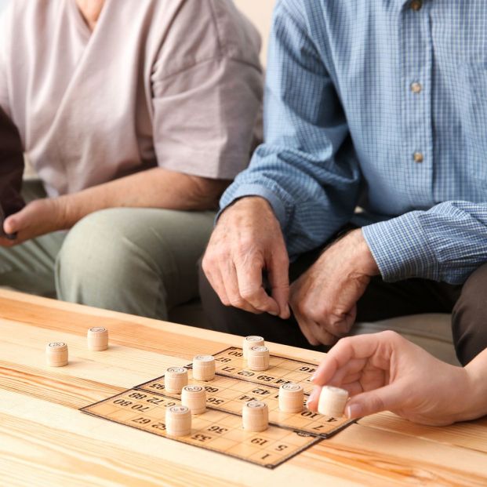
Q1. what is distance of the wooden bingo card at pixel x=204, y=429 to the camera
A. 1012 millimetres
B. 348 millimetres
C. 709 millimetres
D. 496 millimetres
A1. A

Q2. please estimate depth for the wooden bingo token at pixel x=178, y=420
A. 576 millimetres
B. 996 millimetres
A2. B

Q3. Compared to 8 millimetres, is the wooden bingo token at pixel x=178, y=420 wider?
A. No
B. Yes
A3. B

